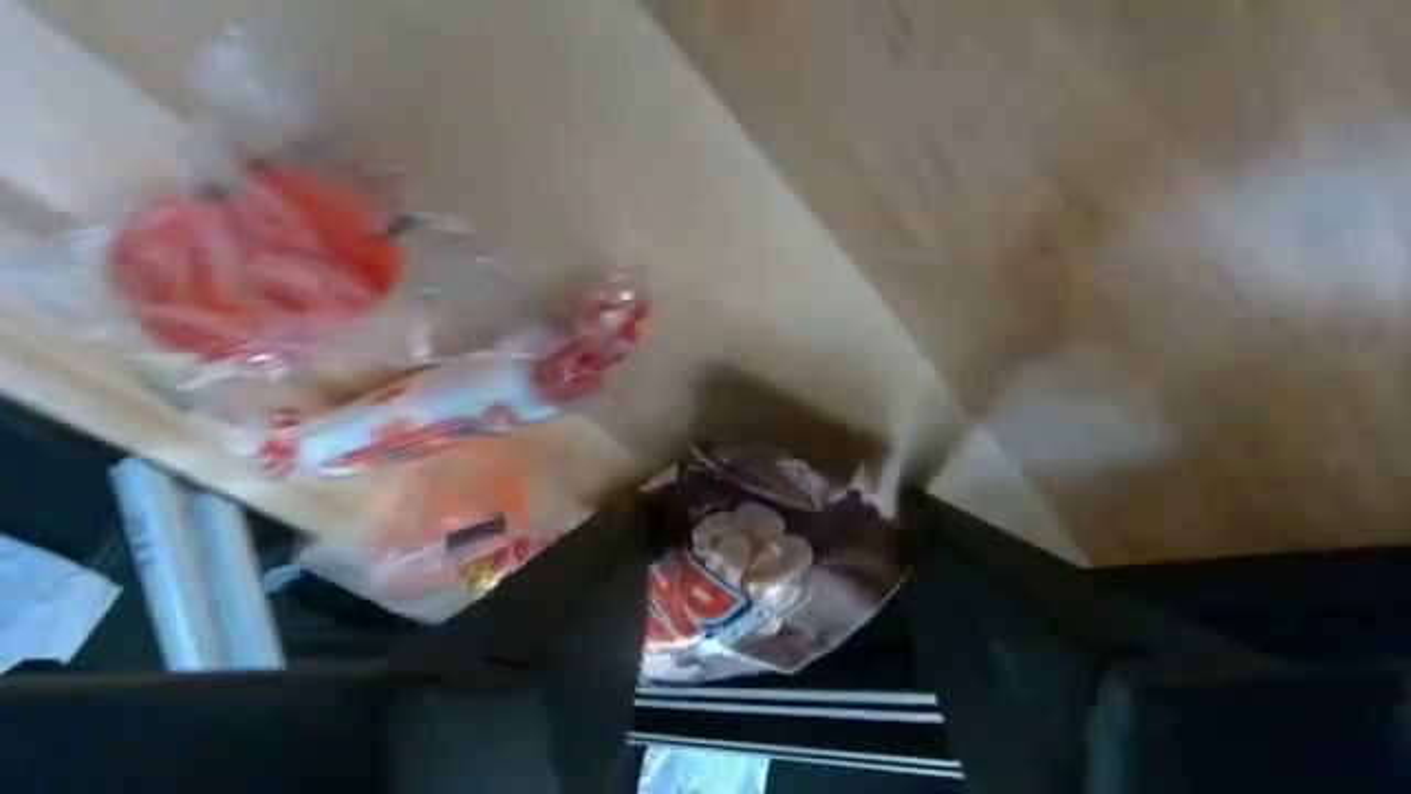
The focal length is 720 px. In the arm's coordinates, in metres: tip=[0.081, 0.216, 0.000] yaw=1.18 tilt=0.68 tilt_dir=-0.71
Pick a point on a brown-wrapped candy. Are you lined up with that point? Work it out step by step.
Brown-wrapped candy: at (772, 572)
Going straight down, the gripper lands at: (788, 521)
Error right in the picture ≈ -0.001 m
Error up in the picture ≈ 0.008 m (measured parallel to the ground, though from here the point appears below the landing spot)
Picture right, in the arm's axes = (cos(yaw), sin(yaw)) = (cos(1.18), sin(1.18)) = (0.381, 0.925)
Picture up, in the arm's axes = (-sin(yaw), cos(yaw)) = (-0.925, 0.381)
Move = error right * picture right + error up * picture up = -0.001 * (0.381, 0.925) + 0.008 * (-0.925, 0.381) = (-0.008, 0.002) m
Target = tip + move = (0.081, 0.216) + (-0.008, 0.002) = (0.073, 0.218) m
Length of the move = sqrt((-0.008)^2 + 0.002^2) = 0.008 m
Lined up (within 0.02 m)? 0.008 < 0.02, so yes
